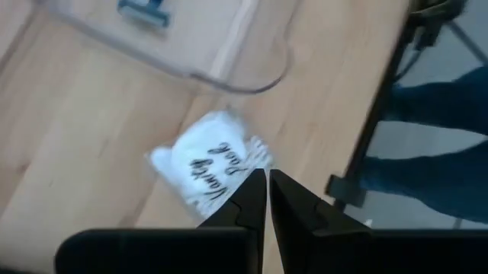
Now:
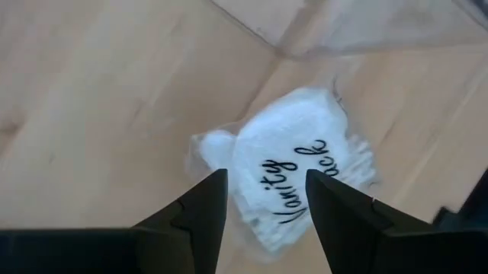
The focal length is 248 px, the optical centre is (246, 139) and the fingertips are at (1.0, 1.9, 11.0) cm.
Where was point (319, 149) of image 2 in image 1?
[224, 148]
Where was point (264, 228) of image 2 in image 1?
[202, 205]
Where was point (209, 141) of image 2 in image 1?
[156, 154]
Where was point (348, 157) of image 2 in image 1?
[246, 150]
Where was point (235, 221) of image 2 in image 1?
[182, 203]
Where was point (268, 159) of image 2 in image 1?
[193, 160]
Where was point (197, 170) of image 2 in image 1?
[151, 173]
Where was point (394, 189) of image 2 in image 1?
[293, 167]
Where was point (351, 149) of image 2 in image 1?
[251, 145]
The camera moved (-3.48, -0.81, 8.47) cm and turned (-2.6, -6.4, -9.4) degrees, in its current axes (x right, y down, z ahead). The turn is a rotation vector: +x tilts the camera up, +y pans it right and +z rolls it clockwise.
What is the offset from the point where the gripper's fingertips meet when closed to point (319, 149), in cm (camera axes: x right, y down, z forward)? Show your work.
In image 1: (224, 148)
Lens distortion: small
Corrected for the turn = (224, 148) rotated by (2.6, 6.4, 9.4) degrees = (251, 135)
Shift in x = 251 - 319 = -68 px
Pixels from centre = 251 - 246 = 5 px
Depth = (focal length × move right - pixels from centre × move ahead) / shift = (248 × (-3.48) - 5 × 8.47) / (-68) = (-863.04 - 42.35) / (-68) = -905.39 / (-68) = 13.3 cm
Right of the camera = (x - centre x) × depth / focal length = (319 - 246) × 13.3 / 248 = 3.9 cm
Down from the camera = (y - centre y) × depth / focal length = (149 - 139) × 13.3 / 248 = 0.5 cm
Offset = (right, down, depth) - fingertips = (3.9, 0.5, 13.3) - (1.0, 1.9, 11.0) = (2.9, -1.4, 2.3) cm
Between the fingers? no
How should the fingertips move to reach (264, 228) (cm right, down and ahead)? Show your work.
In image 1: (202, 205)
Lens distortion: small
Corrected for the turn = (202, 205) rotated by (2.6, 6.4, 9.4) degrees = (221, 187)
Shift in x = 221 - 264 = -43 px
Pixels from centre = 221 - 246 = -25 px
Depth = (focal length × move right - pixels from centre × move ahead) / shift = (248 × (-3.48) - (-25) × 8.47) / (-43) = (-863.04 - (-211.75)) / (-43) = -651.29 / (-43) = 15.1 cm
Right of the camera = (x - centre x) × depth / focal length = (264 - 246) × 15.1 / 248 = 1.1 cm
Down from the camera = (y - centre y) × depth / focal length = (228 - 139) × 15.1 / 248 = 5.4 cm
Offset = (right, down, depth) - fingertips = (1.1, 5.4, 15.1) - (1.0, 1.9, 11.0) = (0.1, 3.5, 4.1) cm
Between the fingers? no
